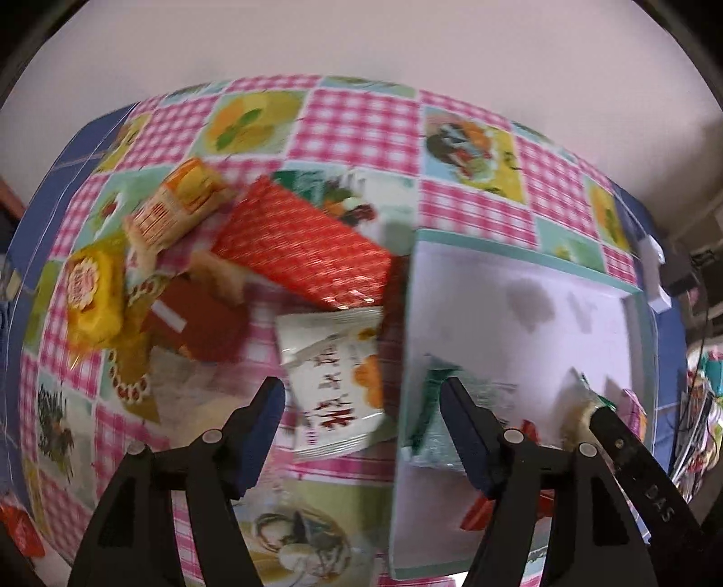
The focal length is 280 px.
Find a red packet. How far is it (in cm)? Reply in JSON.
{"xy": [274, 233], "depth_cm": 15.8}
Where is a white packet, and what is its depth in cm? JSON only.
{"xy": [330, 361], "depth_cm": 15.9}
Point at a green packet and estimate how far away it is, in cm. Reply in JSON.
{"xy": [433, 449], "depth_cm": 13.8}
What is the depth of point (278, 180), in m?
0.186
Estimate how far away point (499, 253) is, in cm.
19.1
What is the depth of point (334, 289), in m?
0.170
